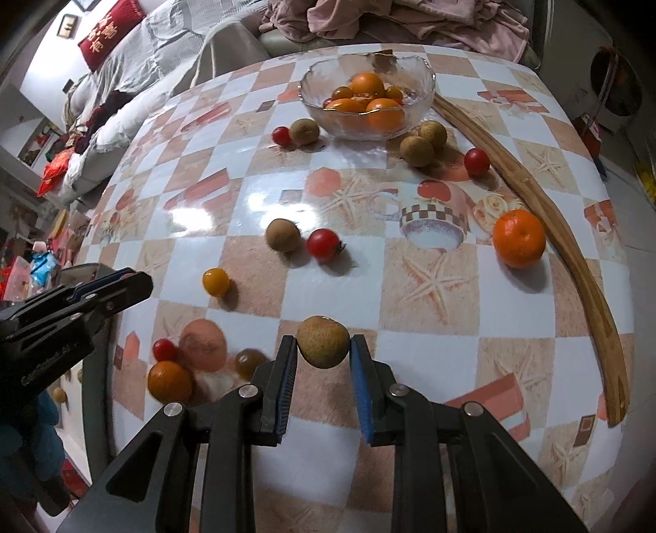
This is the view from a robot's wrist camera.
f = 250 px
**Say the depth of pixel (351, 421).**
13.8 cm

**What is the depth value of pixel (454, 371)?**
13.1 cm

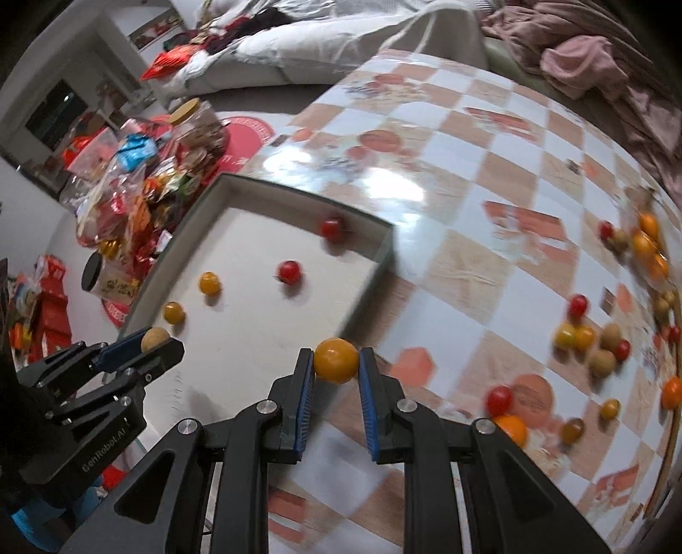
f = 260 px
**Say the depth of pixel (213, 131).**
60.5 cm

**What is the depth value of pixel (512, 268)?**
18.7 cm

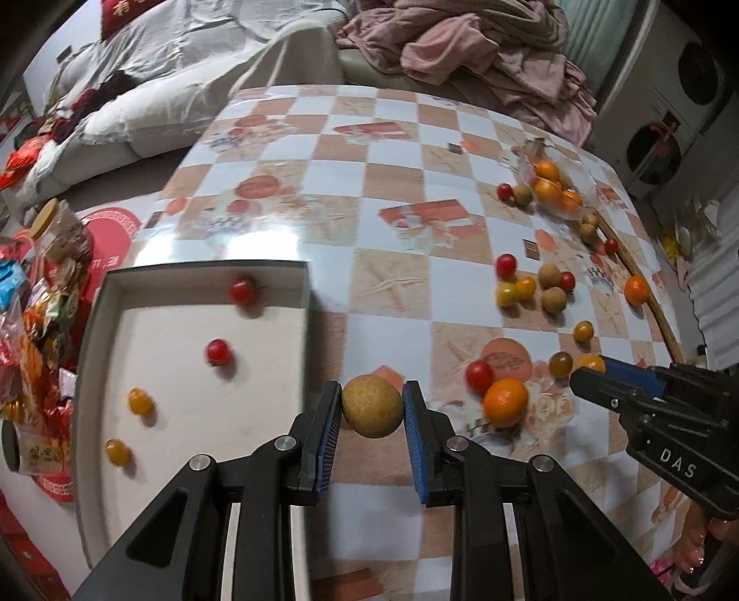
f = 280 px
**Say the depth of pixel (335, 254).**
24.3 cm

**What is the depth value of pixel (226, 93)?**
68.0 cm

